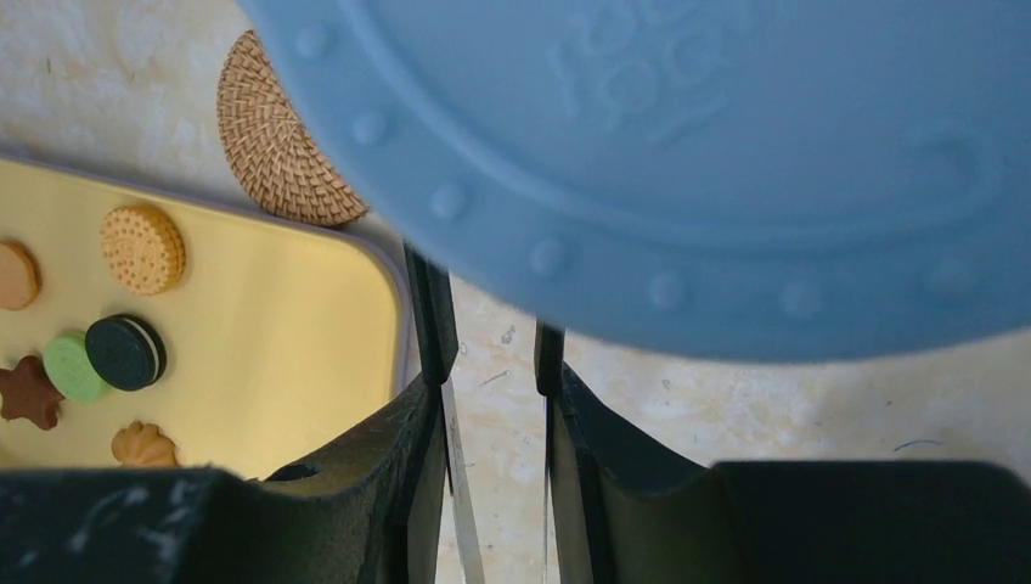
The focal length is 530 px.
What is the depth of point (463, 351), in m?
0.268
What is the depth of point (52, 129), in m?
0.294
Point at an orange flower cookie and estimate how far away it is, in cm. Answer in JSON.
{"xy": [141, 447], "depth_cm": 32.2}
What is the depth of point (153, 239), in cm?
27.2
